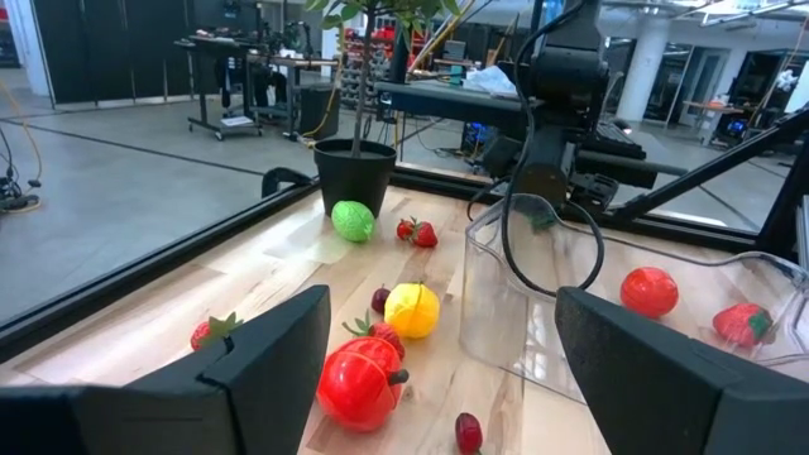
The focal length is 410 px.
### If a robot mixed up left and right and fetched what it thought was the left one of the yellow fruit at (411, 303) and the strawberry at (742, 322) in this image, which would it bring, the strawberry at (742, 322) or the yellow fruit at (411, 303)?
the strawberry

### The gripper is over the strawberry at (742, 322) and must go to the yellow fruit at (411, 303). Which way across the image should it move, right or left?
left

